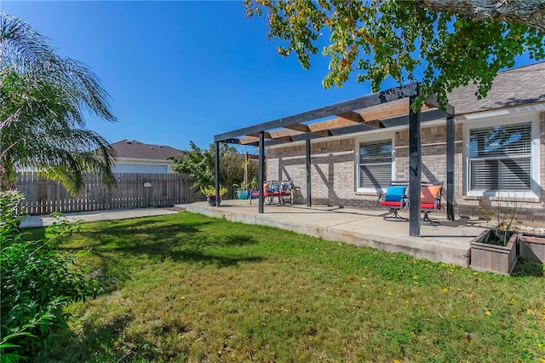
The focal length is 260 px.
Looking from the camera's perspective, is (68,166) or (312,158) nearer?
(68,166)

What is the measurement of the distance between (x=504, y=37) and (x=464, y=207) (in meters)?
5.17

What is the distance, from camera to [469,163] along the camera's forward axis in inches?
274

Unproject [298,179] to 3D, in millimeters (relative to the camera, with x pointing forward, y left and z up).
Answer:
(11344, -1140, 93)

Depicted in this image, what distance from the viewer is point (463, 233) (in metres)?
4.90

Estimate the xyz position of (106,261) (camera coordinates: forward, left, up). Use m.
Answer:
(4.51, 2.90, -1.39)

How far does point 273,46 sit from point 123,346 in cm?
721

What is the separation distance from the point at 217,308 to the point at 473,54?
14.4 feet

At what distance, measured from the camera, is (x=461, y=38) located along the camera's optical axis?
3516mm

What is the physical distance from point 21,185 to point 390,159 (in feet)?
45.7

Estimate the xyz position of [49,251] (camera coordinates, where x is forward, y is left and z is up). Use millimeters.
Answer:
(2396, 2065, -651)

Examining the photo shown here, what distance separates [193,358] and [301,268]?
2.22m

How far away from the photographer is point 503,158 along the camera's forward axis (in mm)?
6492

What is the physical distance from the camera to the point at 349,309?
279 cm

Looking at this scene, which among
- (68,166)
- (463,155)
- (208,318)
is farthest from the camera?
(463,155)

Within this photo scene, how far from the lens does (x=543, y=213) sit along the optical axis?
19.3ft

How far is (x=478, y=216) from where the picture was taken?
676 centimetres

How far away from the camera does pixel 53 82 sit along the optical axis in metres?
4.80

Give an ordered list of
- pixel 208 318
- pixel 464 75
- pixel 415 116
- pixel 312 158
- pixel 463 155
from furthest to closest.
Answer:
1. pixel 312 158
2. pixel 463 155
3. pixel 415 116
4. pixel 464 75
5. pixel 208 318

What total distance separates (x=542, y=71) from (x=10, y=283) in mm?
11370

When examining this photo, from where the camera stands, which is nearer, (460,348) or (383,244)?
(460,348)

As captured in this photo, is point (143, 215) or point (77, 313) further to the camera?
point (143, 215)

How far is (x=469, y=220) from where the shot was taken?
6520 mm
